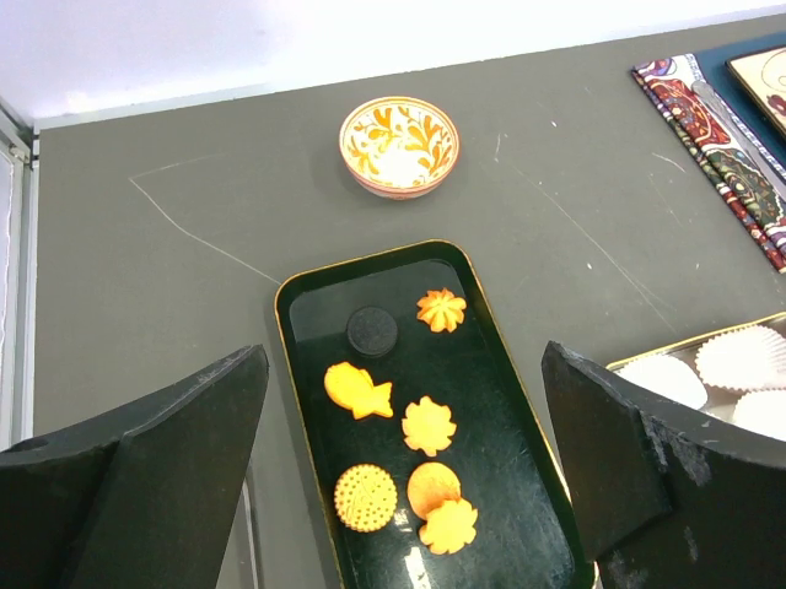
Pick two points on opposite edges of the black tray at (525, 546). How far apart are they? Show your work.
Actual span ≈ 18.1 cm
Opposite edges: (312, 463), (530, 408)
Span in the image = sqrt((530 - 312)^2 + (463 - 408)^2) = 225 px
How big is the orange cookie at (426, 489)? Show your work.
Actual span ≈ 4.0 cm
Opposite edges: (409, 500), (453, 473)
Span in the image = sqrt((453 - 409)^2 + (500 - 473)^2) = 52 px
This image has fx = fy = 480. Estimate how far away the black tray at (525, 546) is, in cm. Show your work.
Depth = focal length * actual span / span in the image = 480 * 18.1 / 225 = 38.6 cm
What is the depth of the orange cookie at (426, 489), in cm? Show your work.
Depth = focal length * actual span / span in the image = 480 * 4.0 / 52 = 36.9 cm
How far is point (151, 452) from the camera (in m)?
0.084
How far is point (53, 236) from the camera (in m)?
0.462
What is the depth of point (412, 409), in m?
0.395
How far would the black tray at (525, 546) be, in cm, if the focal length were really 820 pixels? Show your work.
Depth = focal length * actual span / span in the image = 820 * 18.1 / 225 = 66.0 cm
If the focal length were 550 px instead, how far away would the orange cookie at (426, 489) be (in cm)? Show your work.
Depth = focal length * actual span / span in the image = 550 * 4.0 / 52 = 42.3 cm
